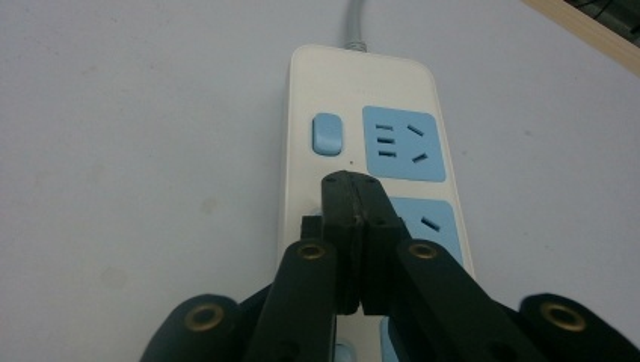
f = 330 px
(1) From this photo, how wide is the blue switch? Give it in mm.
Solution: 11 millimetres
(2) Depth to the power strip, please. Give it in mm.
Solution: 132 millimetres
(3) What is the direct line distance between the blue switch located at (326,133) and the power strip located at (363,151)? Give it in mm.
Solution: 16 millimetres
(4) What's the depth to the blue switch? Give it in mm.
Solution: 129 millimetres
